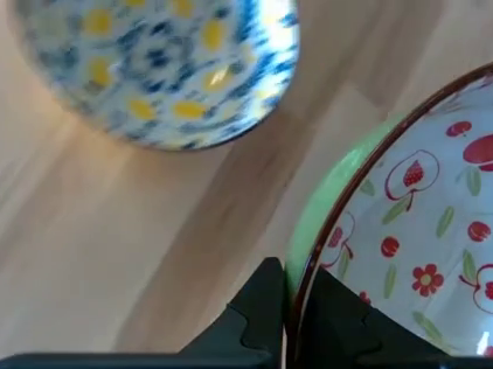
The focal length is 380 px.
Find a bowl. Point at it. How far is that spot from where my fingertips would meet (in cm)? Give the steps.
Where the fingertips would meet: pixel (294, 279), depth ≈ 11.0 cm
Bowl: pixel (169, 68), depth ≈ 20.6 cm
Ahead = object depth - fingertip depth = 20.6 - 11.0 = 9.6 cm
Right of the fingertips ≈ -5.9 cm
Down from the fingertips ≈ -9.9 cm
Total distance = √(ahead² + right² + down²) = √(9.6² + (-5.9)² + (-9.9)²) = 15.0 cm
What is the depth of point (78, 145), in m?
0.19
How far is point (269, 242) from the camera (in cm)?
23.3
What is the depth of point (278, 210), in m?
0.24
